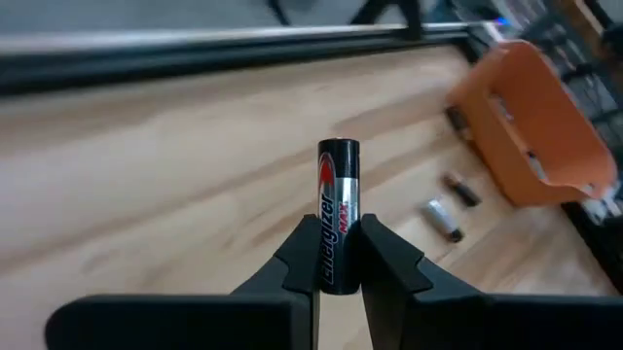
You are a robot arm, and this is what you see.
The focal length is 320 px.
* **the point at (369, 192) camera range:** 29 centimetres
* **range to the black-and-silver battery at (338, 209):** 9 centimetres
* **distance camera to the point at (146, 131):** 21 centimetres
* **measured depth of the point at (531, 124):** 45 centimetres
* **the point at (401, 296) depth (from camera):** 6 centimetres
